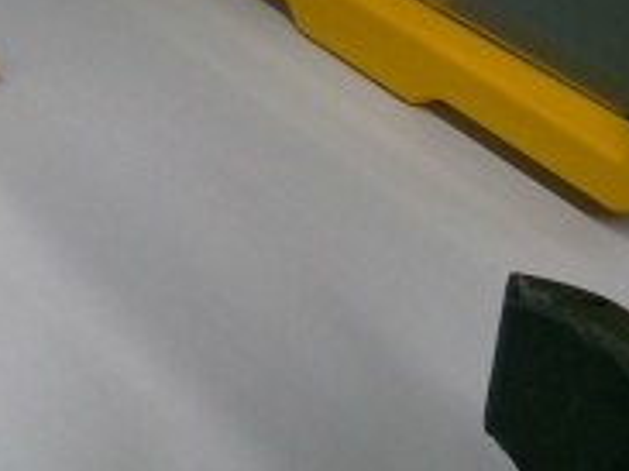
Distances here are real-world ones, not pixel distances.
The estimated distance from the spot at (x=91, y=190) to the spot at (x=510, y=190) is 12 centimetres.
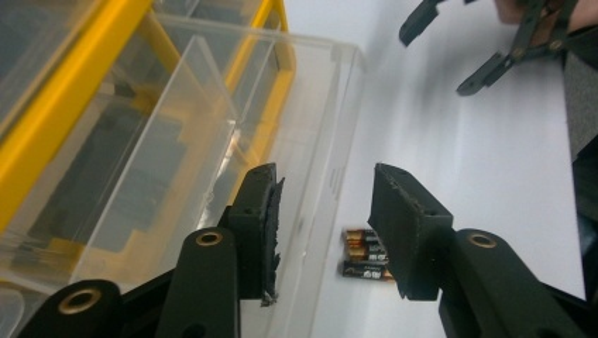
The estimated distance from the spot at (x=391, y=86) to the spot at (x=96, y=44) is 30 centimetres.
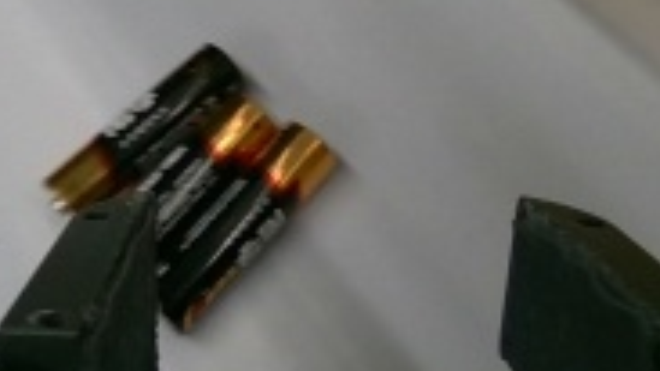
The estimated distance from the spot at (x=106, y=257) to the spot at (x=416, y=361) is 9 centimetres.
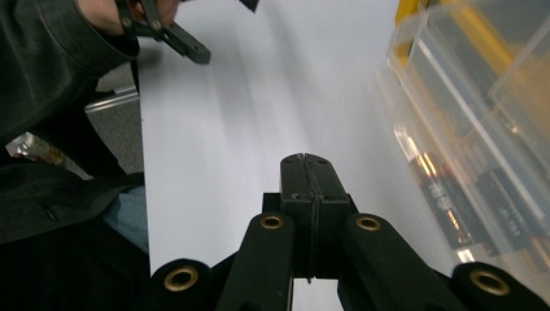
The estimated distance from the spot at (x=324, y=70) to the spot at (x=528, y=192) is 24 centimetres.
